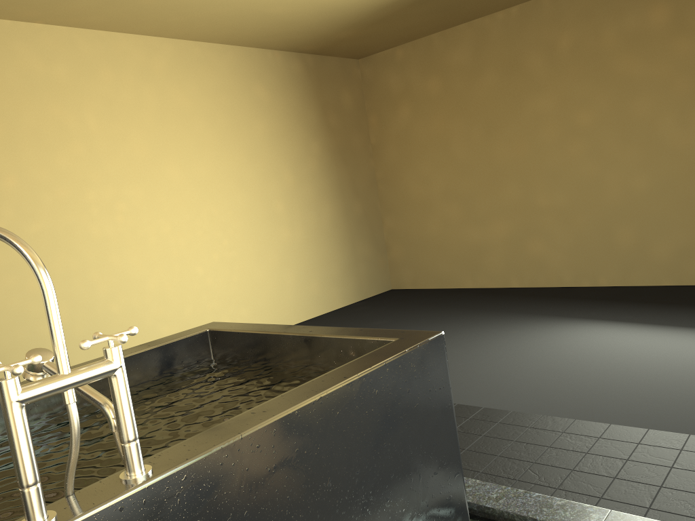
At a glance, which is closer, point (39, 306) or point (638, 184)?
point (39, 306)

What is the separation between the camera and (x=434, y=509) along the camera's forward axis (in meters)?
1.60

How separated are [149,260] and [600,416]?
3421 mm

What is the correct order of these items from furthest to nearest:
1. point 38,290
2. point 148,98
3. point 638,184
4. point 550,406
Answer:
1. point 638,184
2. point 148,98
3. point 38,290
4. point 550,406

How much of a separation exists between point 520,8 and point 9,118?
435 centimetres

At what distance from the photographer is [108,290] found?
4463mm

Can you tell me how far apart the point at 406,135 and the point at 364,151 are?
0.53m

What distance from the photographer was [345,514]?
52.8 inches

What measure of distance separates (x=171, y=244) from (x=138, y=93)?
1210mm

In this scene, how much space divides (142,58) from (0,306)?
217cm

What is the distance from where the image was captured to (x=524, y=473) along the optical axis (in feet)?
7.65

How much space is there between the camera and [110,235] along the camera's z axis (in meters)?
4.49

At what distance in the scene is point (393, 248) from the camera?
6.95 m

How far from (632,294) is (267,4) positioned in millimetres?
3735

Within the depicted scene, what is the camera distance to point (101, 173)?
4.47 meters

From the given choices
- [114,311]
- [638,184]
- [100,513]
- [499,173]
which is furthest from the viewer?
[499,173]

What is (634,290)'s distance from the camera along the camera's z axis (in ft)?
16.8

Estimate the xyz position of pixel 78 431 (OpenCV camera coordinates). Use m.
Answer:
(-0.43, 0.29, 0.95)

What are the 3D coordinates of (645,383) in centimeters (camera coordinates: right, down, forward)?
(151, 67, 305)

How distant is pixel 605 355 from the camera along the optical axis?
3582mm

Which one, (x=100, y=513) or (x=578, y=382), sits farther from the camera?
(x=578, y=382)

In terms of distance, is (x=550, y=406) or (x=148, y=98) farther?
(x=148, y=98)

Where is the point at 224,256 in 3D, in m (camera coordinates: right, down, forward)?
(-1.08, 0.05, 5.27)
